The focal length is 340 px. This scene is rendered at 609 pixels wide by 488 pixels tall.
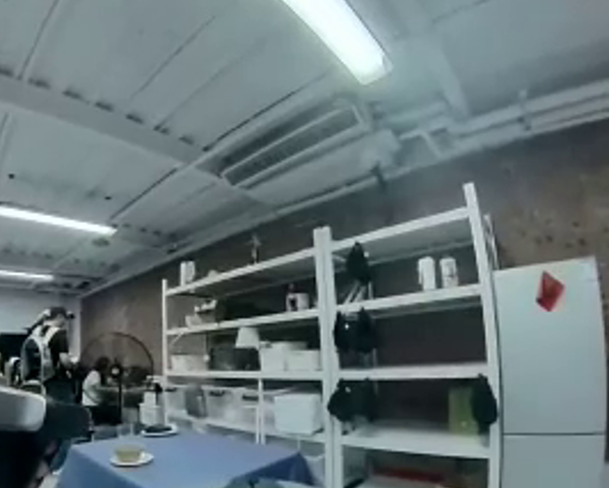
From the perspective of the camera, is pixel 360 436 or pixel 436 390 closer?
pixel 360 436

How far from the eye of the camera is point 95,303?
20.151ft

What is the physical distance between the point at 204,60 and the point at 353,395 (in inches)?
88.60

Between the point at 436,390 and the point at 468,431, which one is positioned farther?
the point at 436,390

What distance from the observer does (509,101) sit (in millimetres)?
2542

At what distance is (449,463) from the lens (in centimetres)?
199.6

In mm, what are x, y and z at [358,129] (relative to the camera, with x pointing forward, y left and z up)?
(2424, -376, 794)

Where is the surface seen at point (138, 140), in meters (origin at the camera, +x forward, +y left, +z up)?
(2.428, 1.212, 0.813)

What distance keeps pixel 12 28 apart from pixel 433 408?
3.565 meters

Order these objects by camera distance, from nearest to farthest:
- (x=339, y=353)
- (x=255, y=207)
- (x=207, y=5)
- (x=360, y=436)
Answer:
(x=207, y=5) → (x=360, y=436) → (x=339, y=353) → (x=255, y=207)

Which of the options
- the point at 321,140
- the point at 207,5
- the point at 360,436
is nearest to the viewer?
the point at 207,5

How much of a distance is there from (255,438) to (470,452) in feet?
4.929

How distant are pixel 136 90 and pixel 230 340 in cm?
250.1

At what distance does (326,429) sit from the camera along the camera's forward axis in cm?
204.9

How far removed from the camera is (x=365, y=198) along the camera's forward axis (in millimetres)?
3099

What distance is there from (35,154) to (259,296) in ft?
8.128

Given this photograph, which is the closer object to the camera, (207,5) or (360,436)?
(207,5)

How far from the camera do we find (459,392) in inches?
73.93

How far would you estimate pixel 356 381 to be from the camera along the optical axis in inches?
81.39

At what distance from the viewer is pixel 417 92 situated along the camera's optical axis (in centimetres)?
246.3

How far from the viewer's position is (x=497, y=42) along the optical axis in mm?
2002

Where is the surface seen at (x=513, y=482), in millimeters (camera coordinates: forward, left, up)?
(1410, -1131, -1155)

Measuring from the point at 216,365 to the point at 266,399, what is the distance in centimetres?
73.0
